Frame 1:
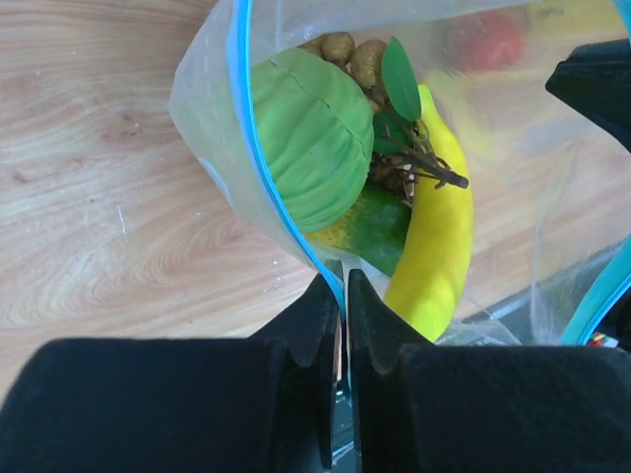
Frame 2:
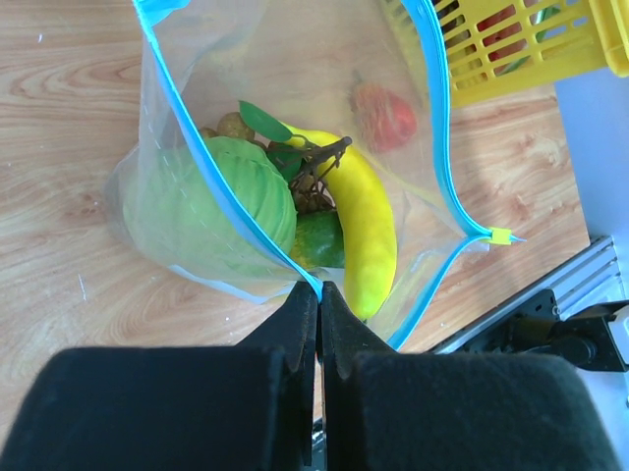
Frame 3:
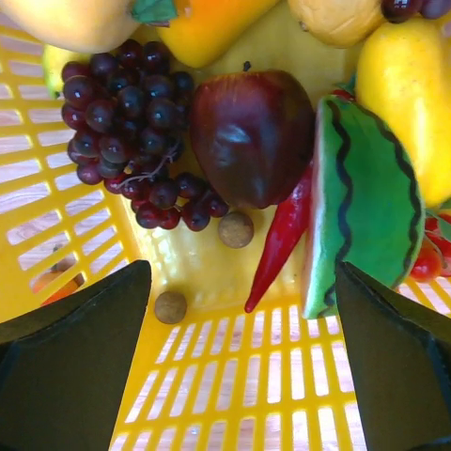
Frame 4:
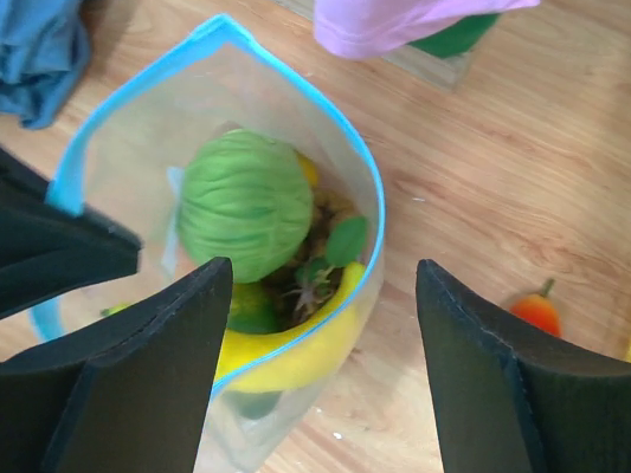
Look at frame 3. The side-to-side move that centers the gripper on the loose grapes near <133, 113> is 6 cm left.
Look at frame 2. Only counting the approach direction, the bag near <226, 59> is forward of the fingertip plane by 27 cm.
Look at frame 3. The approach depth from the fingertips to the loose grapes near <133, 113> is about 10 cm.
